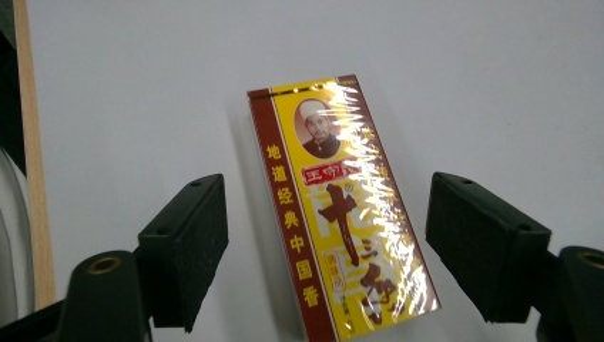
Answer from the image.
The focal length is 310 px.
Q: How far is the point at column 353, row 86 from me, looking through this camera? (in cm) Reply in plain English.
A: Maybe 16.1 centimeters.
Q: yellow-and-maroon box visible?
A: Yes
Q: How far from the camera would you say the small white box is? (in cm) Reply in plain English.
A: No small white box in view, so I can't say.
